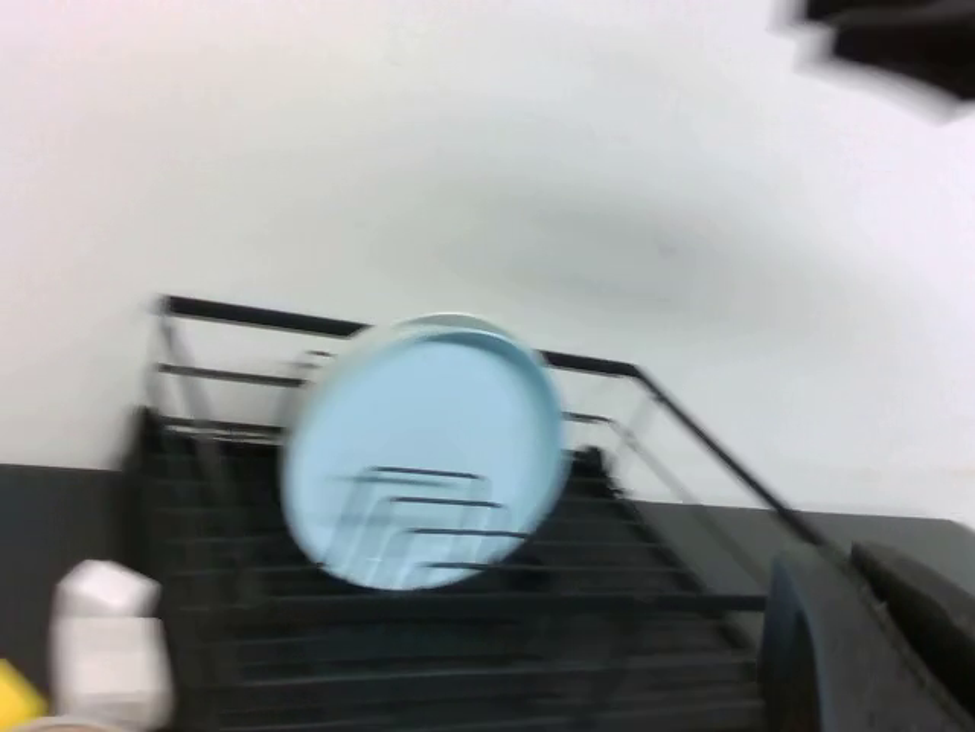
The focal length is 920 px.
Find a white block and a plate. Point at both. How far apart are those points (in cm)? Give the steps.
White block: pixel (107, 632), depth ≈ 48.9 cm
Plate: pixel (422, 452), depth ≈ 62.8 cm
Difference in the image plane ≈ 17.7 cm
Depth difference = 62.8 − 48.9 = 13.9 cm
Distance = √(difference in the image plane² + depth difference²) = √(17.7² + 13.9²) = 22.5 cm
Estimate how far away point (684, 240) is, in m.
0.78
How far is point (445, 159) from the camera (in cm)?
66.0
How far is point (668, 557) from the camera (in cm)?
79.2
